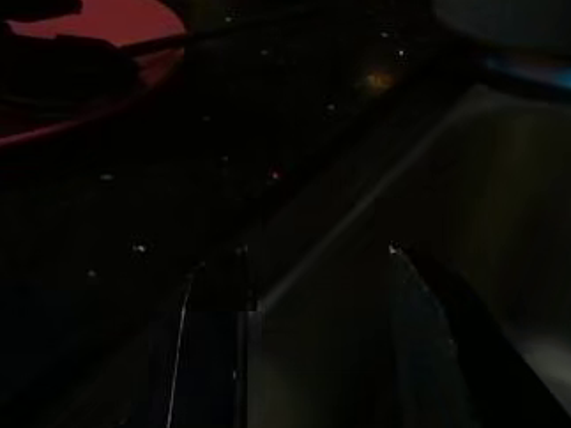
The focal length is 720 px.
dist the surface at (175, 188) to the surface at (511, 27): 23.9 centimeters
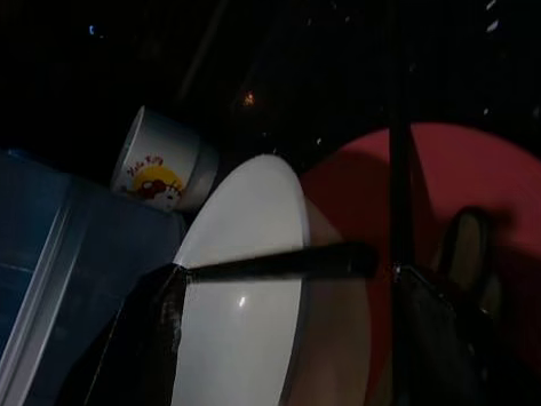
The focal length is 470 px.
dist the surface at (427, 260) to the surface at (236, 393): 13.1 centimeters
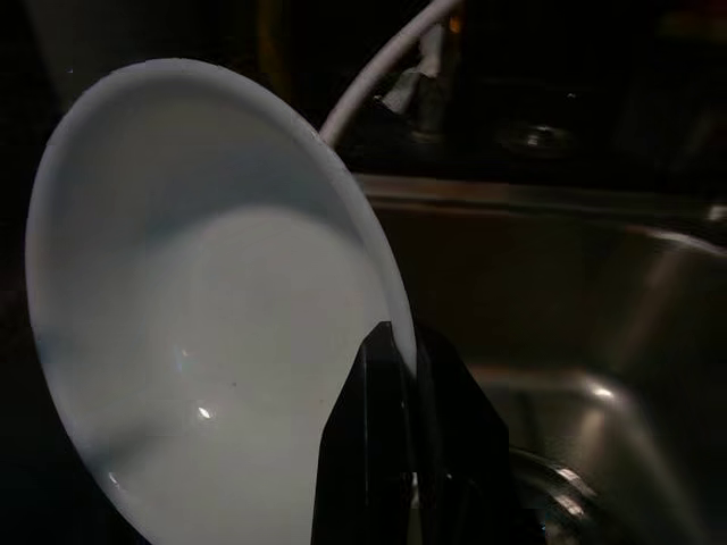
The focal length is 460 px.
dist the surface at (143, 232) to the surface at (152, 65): 6.3 centimeters
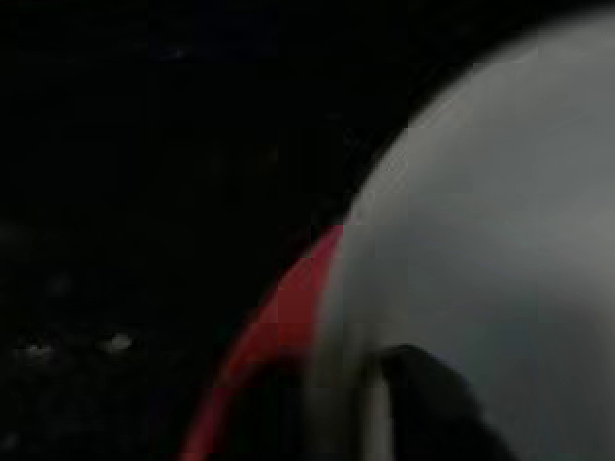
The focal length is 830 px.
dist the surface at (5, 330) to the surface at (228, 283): 4.5 centimeters
